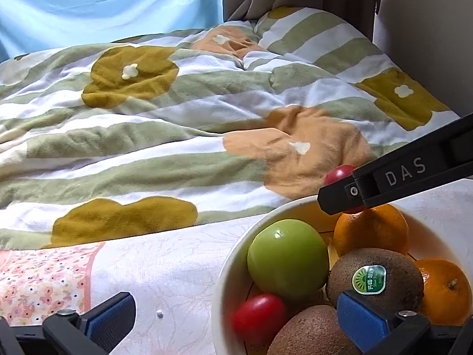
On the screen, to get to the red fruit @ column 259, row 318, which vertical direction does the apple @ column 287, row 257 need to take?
down
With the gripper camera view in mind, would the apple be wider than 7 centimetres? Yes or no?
no
